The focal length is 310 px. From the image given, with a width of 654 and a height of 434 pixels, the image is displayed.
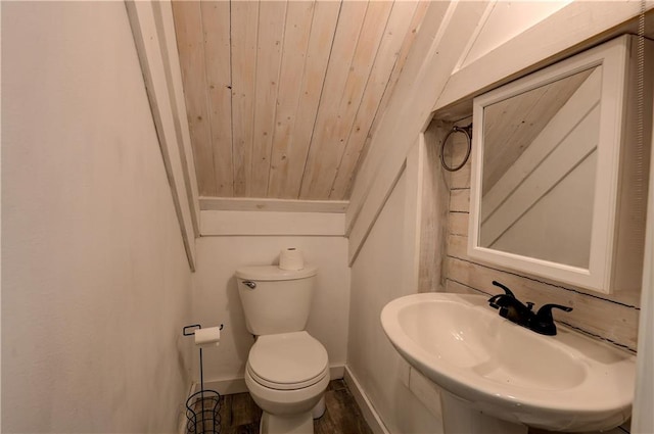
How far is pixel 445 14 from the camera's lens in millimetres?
1150

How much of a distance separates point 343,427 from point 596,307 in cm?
147

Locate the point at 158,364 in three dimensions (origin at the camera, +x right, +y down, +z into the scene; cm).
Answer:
(-65, 57, 119)

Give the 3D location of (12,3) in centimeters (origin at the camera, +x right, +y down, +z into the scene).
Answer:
(-44, -30, 44)

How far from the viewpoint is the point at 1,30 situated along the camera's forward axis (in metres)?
0.41

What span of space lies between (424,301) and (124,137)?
3.62 feet

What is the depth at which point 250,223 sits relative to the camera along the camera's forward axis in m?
2.04

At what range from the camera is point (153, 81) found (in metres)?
1.03

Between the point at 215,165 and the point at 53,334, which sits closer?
the point at 53,334

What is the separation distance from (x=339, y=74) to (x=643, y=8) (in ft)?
3.31

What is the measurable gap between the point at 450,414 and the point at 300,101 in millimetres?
1384

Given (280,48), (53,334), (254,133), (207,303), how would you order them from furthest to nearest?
(207,303) → (254,133) → (280,48) → (53,334)

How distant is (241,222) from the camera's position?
79.6 inches

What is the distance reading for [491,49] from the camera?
3.28 feet

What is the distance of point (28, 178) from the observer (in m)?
0.47

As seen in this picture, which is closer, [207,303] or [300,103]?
[300,103]

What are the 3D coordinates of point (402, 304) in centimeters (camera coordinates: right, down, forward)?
(27, 31, 111)

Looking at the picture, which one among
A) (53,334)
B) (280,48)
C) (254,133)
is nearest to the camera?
(53,334)

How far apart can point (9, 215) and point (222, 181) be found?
1439 millimetres

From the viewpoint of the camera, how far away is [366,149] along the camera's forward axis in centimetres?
180

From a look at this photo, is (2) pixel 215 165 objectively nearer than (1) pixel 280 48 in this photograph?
No

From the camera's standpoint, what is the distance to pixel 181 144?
140cm

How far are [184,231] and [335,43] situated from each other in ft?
3.84
